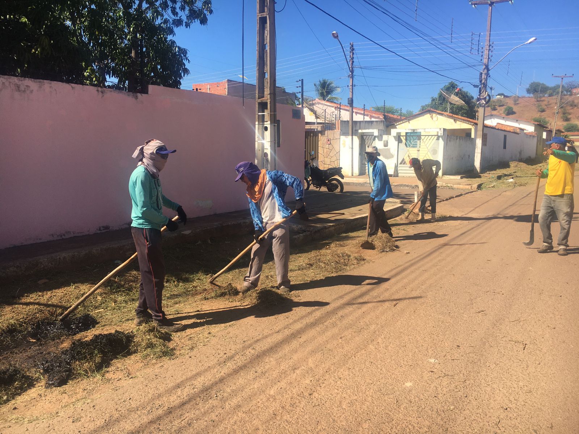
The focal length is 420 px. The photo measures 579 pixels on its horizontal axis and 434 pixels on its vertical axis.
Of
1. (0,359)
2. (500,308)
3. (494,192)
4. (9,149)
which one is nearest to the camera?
(0,359)

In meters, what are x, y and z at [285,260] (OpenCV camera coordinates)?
(-0.05, 0.56, 5.38)

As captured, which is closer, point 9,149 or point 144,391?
point 144,391

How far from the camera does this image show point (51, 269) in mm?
5699

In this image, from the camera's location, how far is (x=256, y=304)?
502 cm

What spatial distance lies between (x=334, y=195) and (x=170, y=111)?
771 cm

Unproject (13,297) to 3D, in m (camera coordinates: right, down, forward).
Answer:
(-3.25, 0.94, 4.98)

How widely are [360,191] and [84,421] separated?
14.6 meters

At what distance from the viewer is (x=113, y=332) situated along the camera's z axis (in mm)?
4285

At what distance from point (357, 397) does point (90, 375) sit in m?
2.18

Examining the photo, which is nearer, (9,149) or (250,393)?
(250,393)

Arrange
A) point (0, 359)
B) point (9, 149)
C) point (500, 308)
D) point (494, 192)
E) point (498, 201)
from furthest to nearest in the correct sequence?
point (494, 192)
point (498, 201)
point (9, 149)
point (500, 308)
point (0, 359)

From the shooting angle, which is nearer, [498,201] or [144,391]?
[144,391]

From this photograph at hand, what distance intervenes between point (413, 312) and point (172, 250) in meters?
4.09

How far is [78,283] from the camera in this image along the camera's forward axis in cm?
548

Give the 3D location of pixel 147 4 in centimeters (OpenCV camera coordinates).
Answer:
(-377, -565, 1122)

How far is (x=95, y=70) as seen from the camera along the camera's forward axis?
10070 mm

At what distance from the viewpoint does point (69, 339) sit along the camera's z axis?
4.26 meters

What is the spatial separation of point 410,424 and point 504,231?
759cm

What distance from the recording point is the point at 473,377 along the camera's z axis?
10.8 ft

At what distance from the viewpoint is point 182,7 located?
1177 cm

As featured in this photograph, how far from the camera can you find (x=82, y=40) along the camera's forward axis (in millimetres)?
9469

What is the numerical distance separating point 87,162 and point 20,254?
189cm
